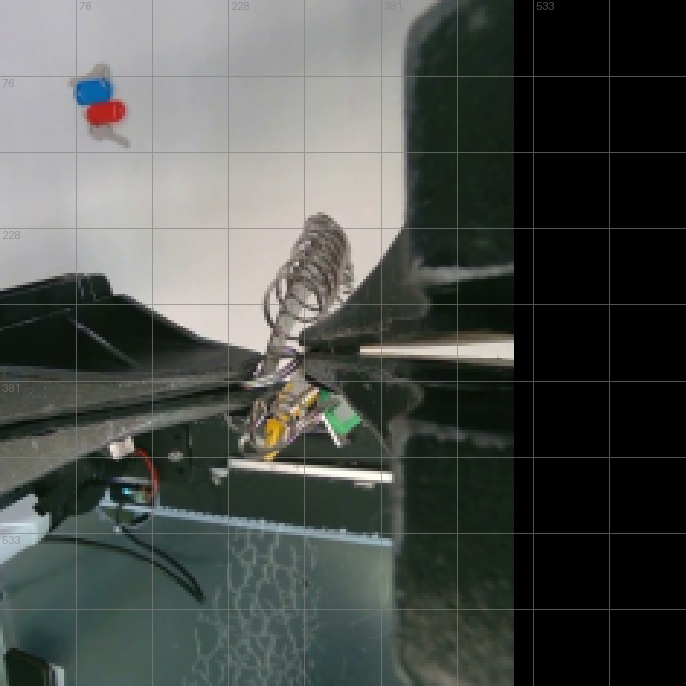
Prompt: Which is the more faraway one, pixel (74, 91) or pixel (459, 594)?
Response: Of the pair pixel (74, 91) and pixel (459, 594), the one farther out is pixel (74, 91).

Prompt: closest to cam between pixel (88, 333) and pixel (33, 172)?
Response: The nearer to the camera, of pixel (88, 333) and pixel (33, 172), is pixel (88, 333).

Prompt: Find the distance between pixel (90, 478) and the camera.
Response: Pixel (90, 478) sits 443 mm from the camera.

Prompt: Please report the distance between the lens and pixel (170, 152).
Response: From where the picture was taken, pixel (170, 152) is about 471 mm away.

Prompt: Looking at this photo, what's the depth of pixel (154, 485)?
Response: In this image, the depth of pixel (154, 485) is roughly 535 mm.

